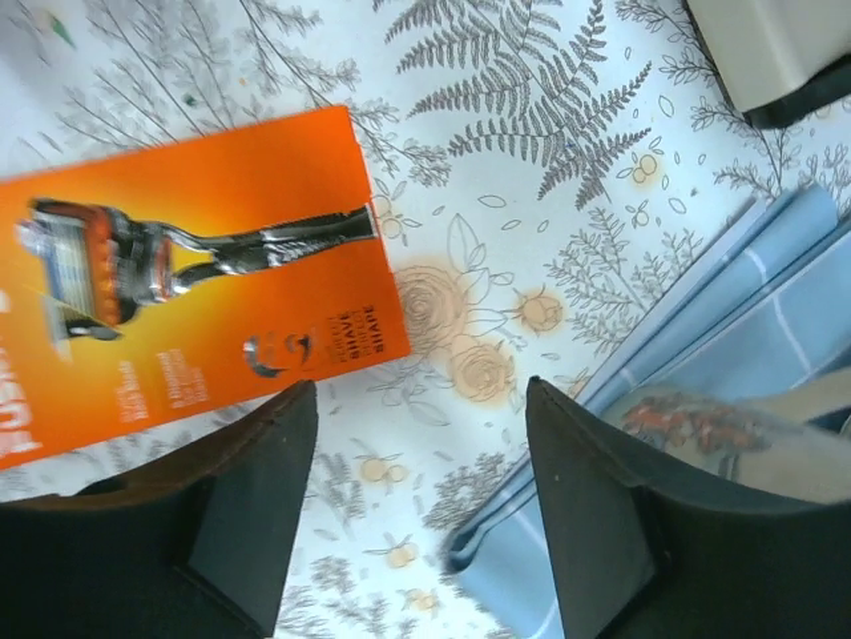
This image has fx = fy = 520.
> Give the lateral move that would center the gripper on the blue cloth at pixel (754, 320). Measure in cm. Use a full sentence.
The lateral move that lines the hand up with the blue cloth is 16.3 cm right.
> Would the hand remain short of the blue cloth following a 6 cm forward move along its axis?
Yep
